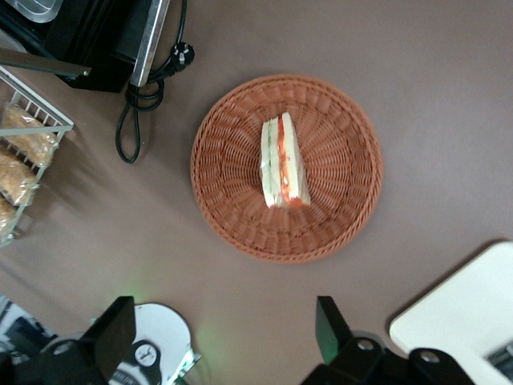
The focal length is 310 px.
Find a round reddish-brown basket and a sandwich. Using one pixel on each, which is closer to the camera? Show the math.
Round reddish-brown basket: at (345, 160), depth ≈ 49.9 cm
Sandwich: at (282, 165), depth ≈ 43.0 cm
Comparison: 43.0 < 49.9
Closer: sandwich
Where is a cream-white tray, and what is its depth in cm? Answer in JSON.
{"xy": [465, 313], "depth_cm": 54.1}
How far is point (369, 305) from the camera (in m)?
0.570
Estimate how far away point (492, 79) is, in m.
0.448
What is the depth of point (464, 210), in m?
0.500
